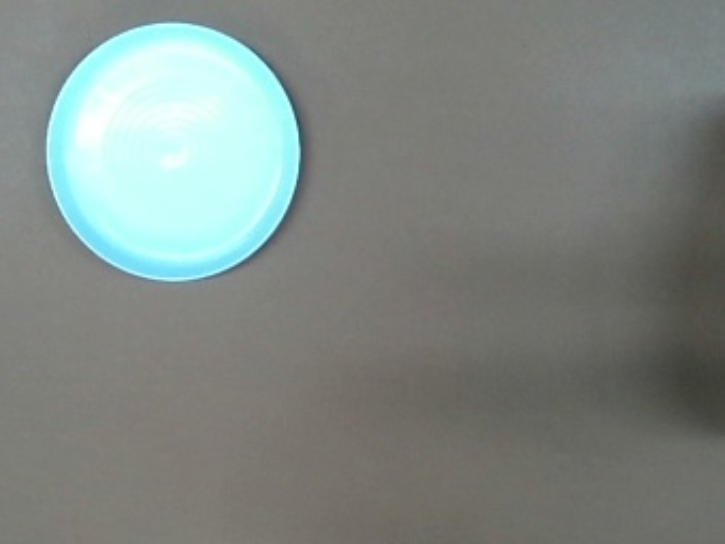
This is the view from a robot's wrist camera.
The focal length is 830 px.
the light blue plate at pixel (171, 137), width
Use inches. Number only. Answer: 7.3
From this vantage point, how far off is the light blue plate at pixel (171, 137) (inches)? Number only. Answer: 24.0
